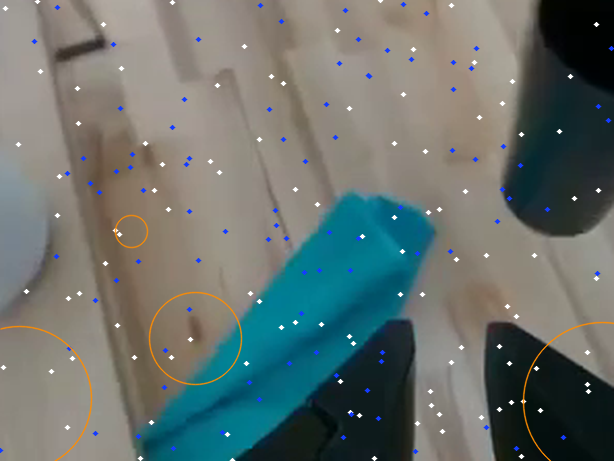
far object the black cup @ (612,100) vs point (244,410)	Point (244,410)
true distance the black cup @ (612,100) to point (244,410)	318 mm
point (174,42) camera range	577 mm
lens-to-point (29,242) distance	340 mm
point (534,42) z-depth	240 mm
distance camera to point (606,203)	313 mm
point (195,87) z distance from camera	561 mm
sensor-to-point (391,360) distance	88 mm
